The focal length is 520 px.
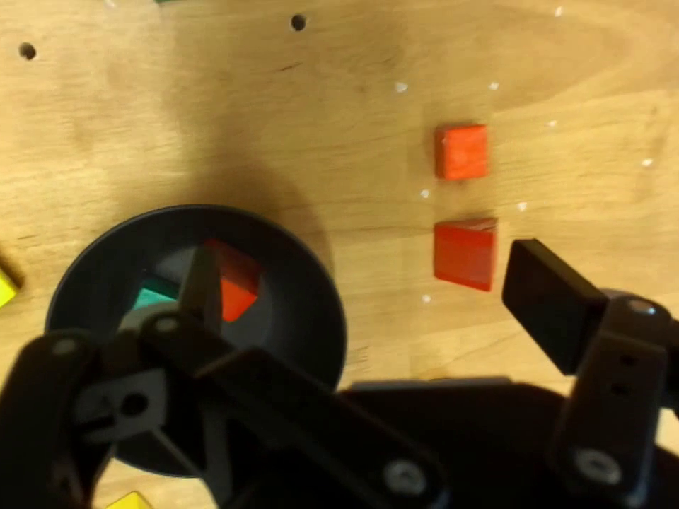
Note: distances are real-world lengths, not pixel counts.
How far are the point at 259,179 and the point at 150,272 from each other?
0.093m

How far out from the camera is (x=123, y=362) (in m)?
0.099

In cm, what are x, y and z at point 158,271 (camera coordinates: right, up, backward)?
(-11.7, -1.1, -32.7)

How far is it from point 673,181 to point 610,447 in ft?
1.231

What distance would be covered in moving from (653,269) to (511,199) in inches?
4.84

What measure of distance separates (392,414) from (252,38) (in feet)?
0.966

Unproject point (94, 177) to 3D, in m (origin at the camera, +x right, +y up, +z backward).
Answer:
(-0.159, 0.050, -0.325)

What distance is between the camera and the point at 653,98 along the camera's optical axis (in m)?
0.370

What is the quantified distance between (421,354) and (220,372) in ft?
1.026

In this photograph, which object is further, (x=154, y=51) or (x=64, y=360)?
(x=154, y=51)

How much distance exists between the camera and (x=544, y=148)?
1.199ft

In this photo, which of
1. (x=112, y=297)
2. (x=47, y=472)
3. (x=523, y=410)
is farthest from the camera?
(x=112, y=297)

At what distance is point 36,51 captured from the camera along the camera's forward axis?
30.6 centimetres

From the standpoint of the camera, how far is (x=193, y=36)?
319 millimetres

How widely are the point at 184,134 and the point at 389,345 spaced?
8.01 inches

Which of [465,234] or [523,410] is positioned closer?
[523,410]

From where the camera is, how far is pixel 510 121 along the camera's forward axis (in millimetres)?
358

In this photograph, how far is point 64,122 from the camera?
0.316 m

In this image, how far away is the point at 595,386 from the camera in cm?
8.6

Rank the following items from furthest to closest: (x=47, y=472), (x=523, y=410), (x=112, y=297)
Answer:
(x=112, y=297), (x=523, y=410), (x=47, y=472)

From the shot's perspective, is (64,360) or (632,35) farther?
(632,35)

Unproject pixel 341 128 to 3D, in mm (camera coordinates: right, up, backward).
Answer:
(1, 83, -341)

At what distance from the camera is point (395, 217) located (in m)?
0.359
